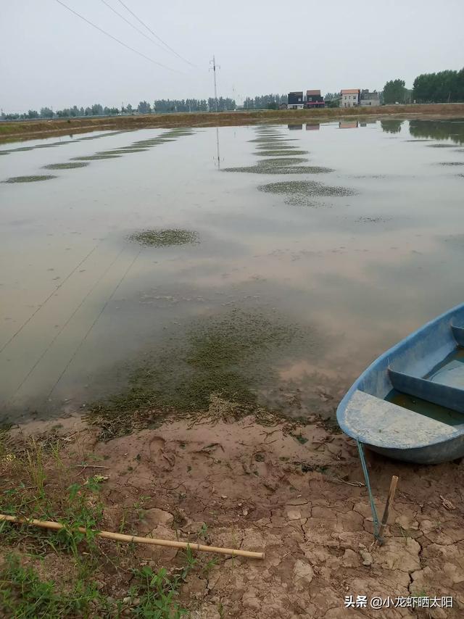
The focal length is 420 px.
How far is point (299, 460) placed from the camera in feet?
15.3

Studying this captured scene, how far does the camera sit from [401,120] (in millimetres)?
63688

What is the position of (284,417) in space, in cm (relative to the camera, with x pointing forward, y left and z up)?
(534, -66, -135)

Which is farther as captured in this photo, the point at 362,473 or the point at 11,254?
the point at 11,254

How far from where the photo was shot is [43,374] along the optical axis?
21.3ft

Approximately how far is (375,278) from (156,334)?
16.0 feet

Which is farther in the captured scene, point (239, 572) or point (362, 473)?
point (362, 473)

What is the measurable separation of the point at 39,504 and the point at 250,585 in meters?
2.04

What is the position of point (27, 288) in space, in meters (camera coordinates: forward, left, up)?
(9.30, 4.48, 0.45)

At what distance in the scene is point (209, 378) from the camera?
6.14 m

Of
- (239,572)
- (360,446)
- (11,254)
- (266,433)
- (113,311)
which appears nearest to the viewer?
(239,572)

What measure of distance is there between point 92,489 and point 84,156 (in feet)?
110

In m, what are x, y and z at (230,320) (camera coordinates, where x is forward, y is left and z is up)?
(7.79, 0.03, -0.19)

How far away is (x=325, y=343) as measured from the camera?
6914 millimetres

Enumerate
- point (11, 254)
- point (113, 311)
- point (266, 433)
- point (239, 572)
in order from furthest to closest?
point (11, 254), point (113, 311), point (266, 433), point (239, 572)

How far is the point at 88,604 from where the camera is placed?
3.08 metres

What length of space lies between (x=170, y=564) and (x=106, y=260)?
855 centimetres

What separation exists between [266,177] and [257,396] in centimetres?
1721

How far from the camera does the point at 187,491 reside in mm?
4293

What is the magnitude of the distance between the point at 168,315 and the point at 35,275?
157 inches

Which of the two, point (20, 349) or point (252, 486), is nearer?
point (252, 486)

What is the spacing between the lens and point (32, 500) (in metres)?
3.97

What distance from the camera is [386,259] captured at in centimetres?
1017
